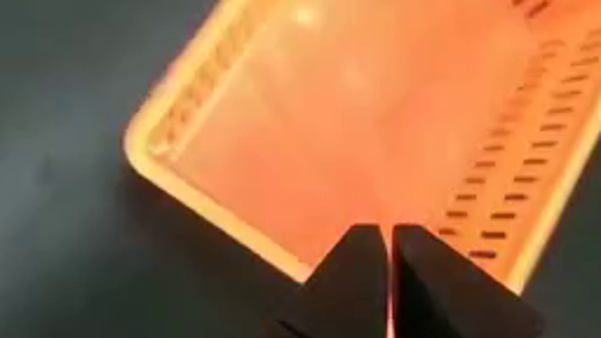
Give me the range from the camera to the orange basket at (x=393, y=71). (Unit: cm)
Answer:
26.9 centimetres.
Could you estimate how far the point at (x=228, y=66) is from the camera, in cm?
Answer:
25.2 centimetres.
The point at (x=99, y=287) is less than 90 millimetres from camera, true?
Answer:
No.
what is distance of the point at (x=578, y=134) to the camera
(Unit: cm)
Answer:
22.5 centimetres.
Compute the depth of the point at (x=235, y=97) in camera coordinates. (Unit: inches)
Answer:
10.0 inches.
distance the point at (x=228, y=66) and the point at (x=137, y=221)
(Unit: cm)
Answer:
5.7 centimetres.
